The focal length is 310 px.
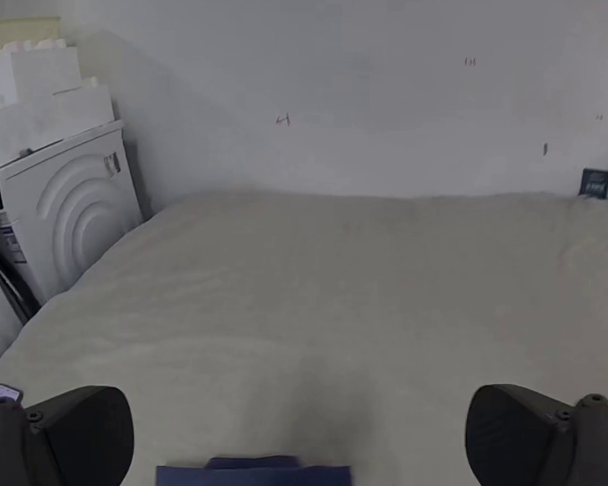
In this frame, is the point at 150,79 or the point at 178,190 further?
the point at 178,190

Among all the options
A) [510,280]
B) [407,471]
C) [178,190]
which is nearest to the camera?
[407,471]

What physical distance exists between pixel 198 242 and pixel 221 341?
1.246 ft

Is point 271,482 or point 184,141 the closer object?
point 271,482

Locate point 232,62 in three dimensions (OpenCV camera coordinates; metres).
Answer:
(-0.246, -0.621, 0.946)

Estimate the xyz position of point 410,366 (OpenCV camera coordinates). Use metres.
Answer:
(0.161, 0.186, 0.434)

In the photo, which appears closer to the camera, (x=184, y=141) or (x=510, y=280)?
(x=510, y=280)

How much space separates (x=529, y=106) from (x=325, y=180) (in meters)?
0.81

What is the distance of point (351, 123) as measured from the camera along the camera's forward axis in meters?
1.01

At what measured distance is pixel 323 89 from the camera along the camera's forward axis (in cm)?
96.3

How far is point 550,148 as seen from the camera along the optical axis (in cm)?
91.7

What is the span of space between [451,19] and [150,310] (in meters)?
1.18

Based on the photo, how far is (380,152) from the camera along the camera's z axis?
3.411 feet

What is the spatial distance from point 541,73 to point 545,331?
92.7 cm

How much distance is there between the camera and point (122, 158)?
100.9cm

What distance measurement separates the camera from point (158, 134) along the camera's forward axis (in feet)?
3.64

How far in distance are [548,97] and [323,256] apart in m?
1.01

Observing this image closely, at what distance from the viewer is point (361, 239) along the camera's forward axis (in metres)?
0.78

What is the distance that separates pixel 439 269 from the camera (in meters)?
0.64

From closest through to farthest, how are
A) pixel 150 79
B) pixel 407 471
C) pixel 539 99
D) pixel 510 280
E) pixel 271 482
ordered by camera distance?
pixel 271 482
pixel 407 471
pixel 510 280
pixel 539 99
pixel 150 79

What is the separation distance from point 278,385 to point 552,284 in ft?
1.98

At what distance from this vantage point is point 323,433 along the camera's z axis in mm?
355

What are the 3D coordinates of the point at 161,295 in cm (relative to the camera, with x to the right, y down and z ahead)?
(-29.7, 11.2, 61.0)
